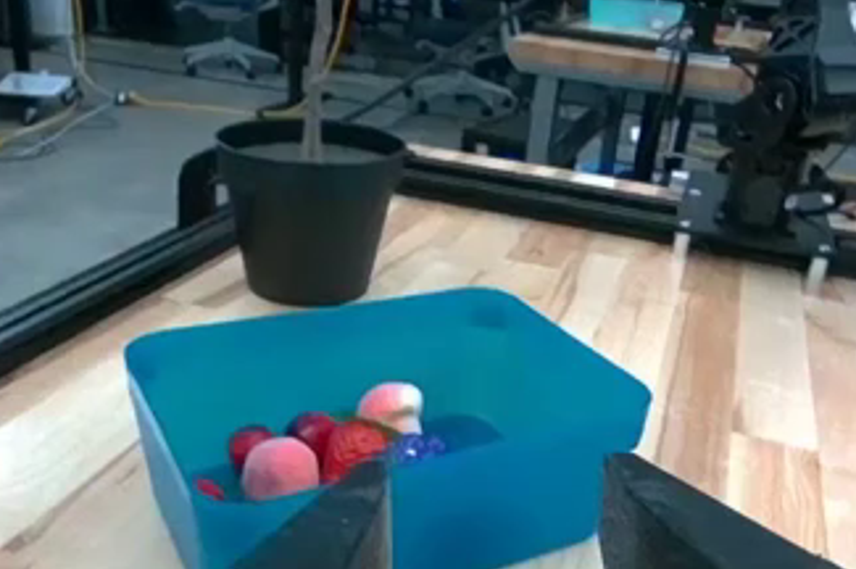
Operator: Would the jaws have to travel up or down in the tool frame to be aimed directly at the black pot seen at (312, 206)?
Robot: Down
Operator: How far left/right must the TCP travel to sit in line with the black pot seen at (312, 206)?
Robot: Left 7.2 cm
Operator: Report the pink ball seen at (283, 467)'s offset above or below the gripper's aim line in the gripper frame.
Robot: Down 10.8 cm
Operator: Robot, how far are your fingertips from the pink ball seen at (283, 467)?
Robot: 24.4 cm
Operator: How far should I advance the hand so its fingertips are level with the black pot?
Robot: 41.7 cm
